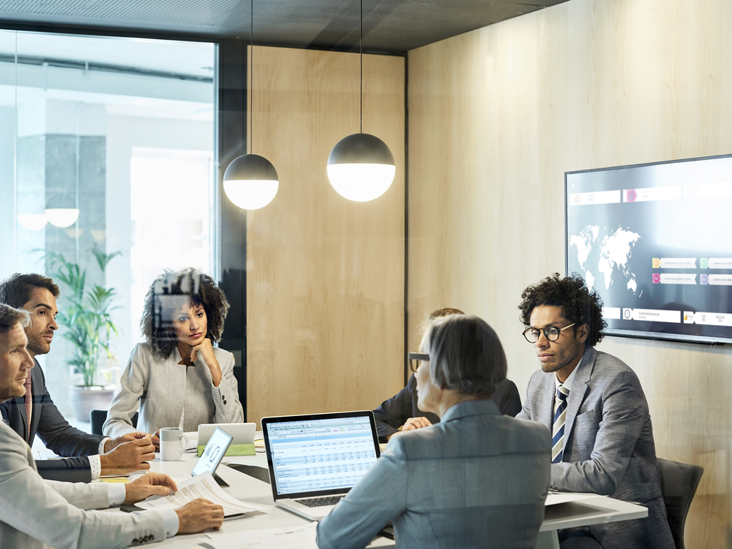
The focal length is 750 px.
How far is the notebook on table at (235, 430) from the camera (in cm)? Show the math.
Endpoints: (197, 440), (254, 439)
Physical size ~ 21.4 cm
Apparent size = sqrt((254 - 197)**2 + (440 - 439)**2) = 57 px
Distance from the camera = focal length * physical size / apparent size = 750 * 21.4 / 57 = 281.6 cm
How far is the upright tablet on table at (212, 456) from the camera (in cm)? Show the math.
Endpoints: (218, 427), (227, 485)
Physical size ~ 19.3 cm
Apparent size = sqrt((227 - 218)**2 + (485 - 427)**2) = 59 px
Distance from the camera = focal length * physical size / apparent size = 750 * 19.3 / 59 = 245.3 cm
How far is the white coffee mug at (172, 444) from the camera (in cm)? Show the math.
Endpoints: (172, 427), (172, 460)
Physical size ~ 12.1 cm
Apparent size = 460 - 427 = 33 px
Distance from the camera = focal length * physical size / apparent size = 750 * 12.1 / 33 = 275.0 cm
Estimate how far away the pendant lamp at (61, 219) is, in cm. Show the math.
Endpoints: (44, 214), (79, 214)
Physical size ~ 16.3 cm
Apparent size = 79 - 44 = 35 px
Distance from the camera = focal length * physical size / apparent size = 750 * 16.3 / 35 = 349.3 cm
